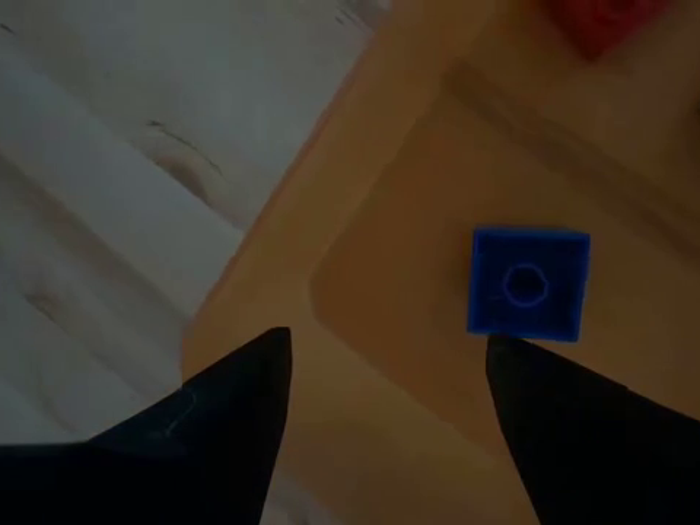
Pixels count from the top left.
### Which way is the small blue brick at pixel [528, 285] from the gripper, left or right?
right

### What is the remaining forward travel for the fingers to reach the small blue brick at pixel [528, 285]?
3.4 centimeters

